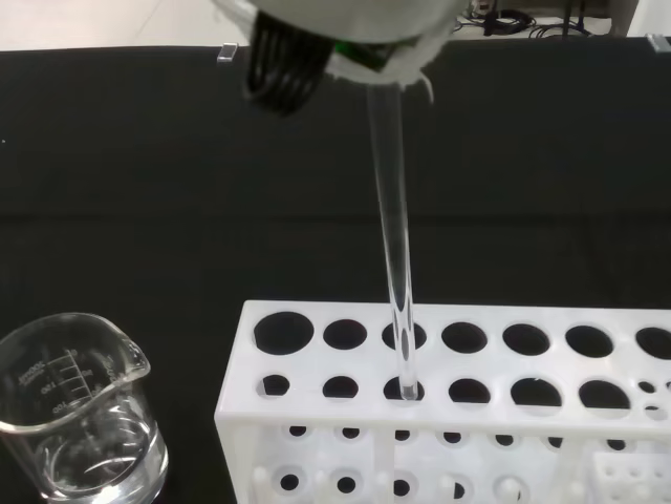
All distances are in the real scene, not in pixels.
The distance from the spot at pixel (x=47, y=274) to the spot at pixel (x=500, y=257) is thirty-four centimetres.
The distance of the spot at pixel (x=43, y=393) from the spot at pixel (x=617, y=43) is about sixty-nine centimetres.
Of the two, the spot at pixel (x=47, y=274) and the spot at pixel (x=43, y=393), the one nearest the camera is the spot at pixel (x=43, y=393).
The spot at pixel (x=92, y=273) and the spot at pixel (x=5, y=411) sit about twenty centimetres from each other.
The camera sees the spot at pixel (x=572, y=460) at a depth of twenty-eight centimetres.
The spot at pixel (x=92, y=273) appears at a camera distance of forty-eight centimetres.
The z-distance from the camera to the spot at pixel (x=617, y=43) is seventy-four centimetres.
